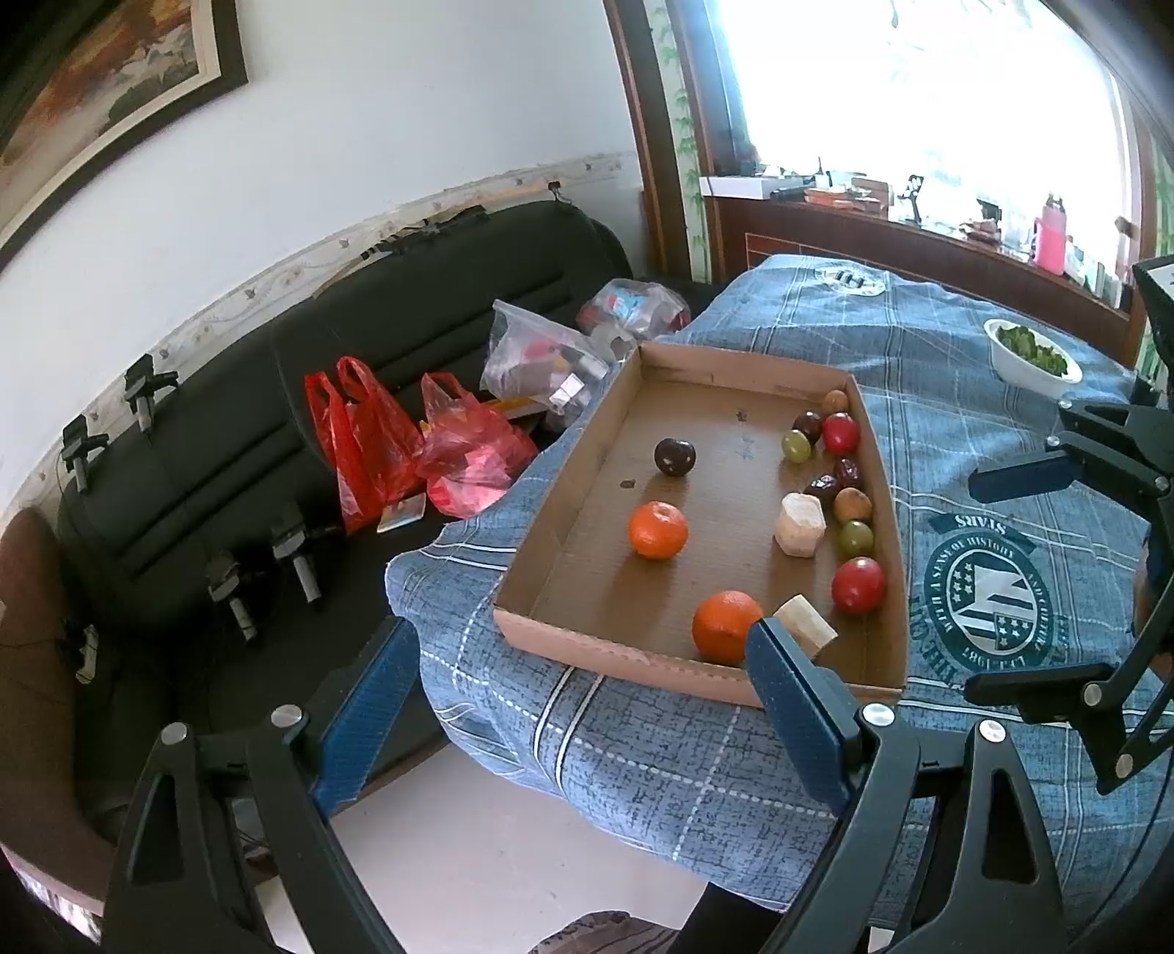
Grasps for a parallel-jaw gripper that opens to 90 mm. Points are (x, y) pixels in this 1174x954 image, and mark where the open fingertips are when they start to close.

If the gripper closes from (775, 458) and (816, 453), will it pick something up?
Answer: Yes

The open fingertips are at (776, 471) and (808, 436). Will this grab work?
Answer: No

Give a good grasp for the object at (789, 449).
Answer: [[767, 445], [823, 463]]

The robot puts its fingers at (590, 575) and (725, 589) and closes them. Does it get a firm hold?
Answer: No

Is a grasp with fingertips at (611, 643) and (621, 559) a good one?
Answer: No

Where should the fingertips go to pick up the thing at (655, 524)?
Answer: [[606, 546], [710, 548]]

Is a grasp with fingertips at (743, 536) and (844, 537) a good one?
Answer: Yes

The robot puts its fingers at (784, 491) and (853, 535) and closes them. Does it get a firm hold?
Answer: No

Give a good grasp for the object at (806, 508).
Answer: [[759, 522], [835, 547]]

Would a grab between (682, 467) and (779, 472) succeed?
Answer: No

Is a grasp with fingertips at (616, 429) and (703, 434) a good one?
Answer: No

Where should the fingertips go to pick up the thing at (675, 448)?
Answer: [[627, 466], [724, 473]]

